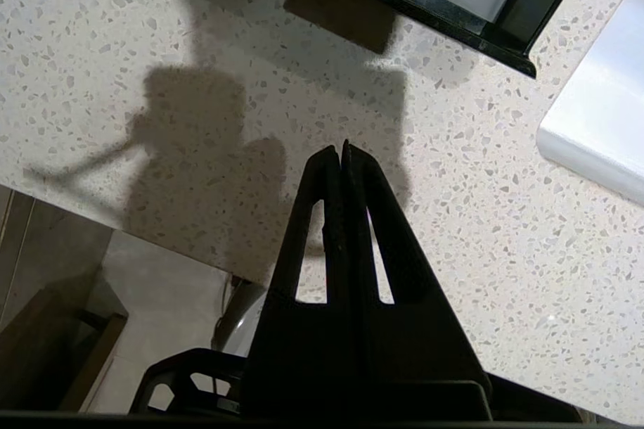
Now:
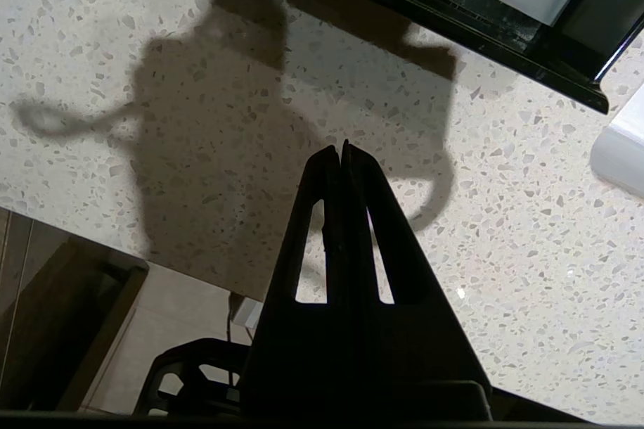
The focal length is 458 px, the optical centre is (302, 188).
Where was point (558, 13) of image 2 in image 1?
[497, 13]
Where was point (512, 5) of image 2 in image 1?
[463, 7]
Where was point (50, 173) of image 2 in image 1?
[71, 159]
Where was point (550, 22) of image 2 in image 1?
[492, 19]
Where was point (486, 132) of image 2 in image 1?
[449, 117]
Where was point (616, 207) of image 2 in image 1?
[562, 184]
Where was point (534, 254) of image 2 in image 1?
[498, 230]
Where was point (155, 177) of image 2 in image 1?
[165, 161]
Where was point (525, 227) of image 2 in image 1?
[488, 204]
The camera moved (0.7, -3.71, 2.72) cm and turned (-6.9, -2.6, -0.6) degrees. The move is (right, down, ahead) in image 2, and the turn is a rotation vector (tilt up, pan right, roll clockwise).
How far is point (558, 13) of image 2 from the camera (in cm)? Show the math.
Match in image 1: (497, 13)
Lens distortion: small
Without the rotation = (497, 13) rotated by (6.9, 2.6, 0.6) degrees = (536, -56)
Parallax in y = -56 - 13 = -69 px
Pixels from centre = -56 - 188 = -244 px
Depth = (focal length · move down - pixels from centre · move ahead) / parallax = (458 · (-3.71) - (-244) · 2.72) / (-69) = (-1699.18 - (-663.68)) / (-69) = -1035.5 / (-69) = 15.0 cm
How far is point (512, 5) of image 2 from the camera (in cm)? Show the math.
Match in image 1: (463, 7)
Lens distortion: small
Without the rotation = (463, 7) rotated by (6.9, 2.6, 0.6) degrees = (499, -62)
Parallax in y = -62 - 5 = -67 px
Pixels from centre = -62 - 188 = -250 px
Depth = (focal length · move down - pixels from centre · move ahead) / parallax = (458 · (-3.71) - (-250) · 2.72) / (-67) = (-1699.18 - (-680)) / (-67) = -1019.18 / (-67) = 15.2 cm
